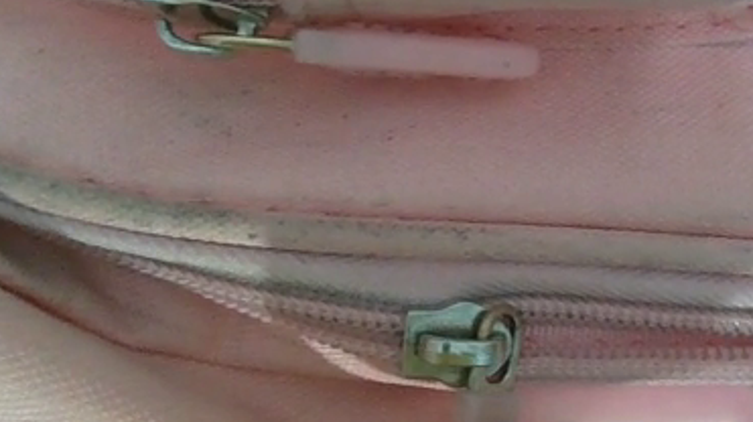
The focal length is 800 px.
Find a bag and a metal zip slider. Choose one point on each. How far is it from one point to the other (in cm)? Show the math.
Bag: pixel (134, 289), depth ≈ 9.1 cm
Metal zip slider: pixel (463, 345), depth ≈ 8.3 cm
Gap across the image ≈ 3.8 cm
Depth gap = 9.1 − 8.3 = 0.8 cm
Distance = √(gap across the image² + depth gap²) = √(3.8² + 0.8²) = 3.9 cm
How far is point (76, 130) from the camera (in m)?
0.08
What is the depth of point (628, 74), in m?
0.09
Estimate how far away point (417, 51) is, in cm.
8.3
